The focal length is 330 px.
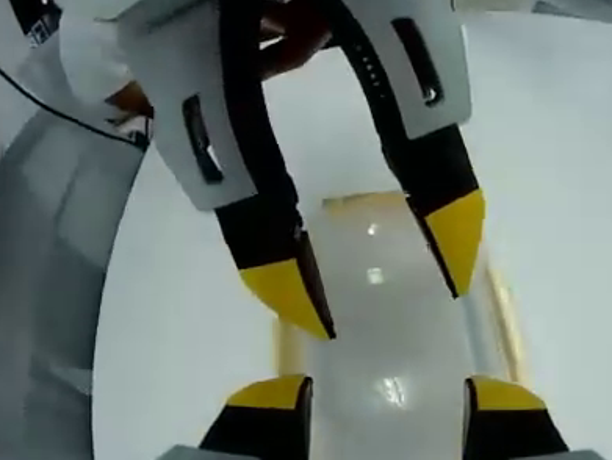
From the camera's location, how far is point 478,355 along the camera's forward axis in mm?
184

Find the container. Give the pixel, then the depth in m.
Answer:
(379,327), 0.216 m

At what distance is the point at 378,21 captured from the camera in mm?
72

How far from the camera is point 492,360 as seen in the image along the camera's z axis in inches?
7.04

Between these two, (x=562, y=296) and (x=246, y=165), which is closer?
(x=246, y=165)

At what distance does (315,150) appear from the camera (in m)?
0.329

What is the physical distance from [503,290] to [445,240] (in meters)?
0.143

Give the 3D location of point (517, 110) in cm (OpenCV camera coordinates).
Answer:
(22.9, -13.5, 29.2)

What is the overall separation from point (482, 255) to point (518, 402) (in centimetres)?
16.8

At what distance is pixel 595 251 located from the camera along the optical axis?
0.187m

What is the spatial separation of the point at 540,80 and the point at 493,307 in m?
0.322

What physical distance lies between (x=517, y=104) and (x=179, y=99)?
36.1cm

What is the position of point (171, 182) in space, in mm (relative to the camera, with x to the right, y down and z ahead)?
(-163, -54, 368)

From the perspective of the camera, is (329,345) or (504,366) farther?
(329,345)

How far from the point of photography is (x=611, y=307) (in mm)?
161

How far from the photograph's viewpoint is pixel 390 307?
22.2 centimetres

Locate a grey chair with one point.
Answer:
[19, 290]

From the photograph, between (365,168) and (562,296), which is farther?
(365,168)

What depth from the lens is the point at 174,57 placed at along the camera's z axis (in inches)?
3.17
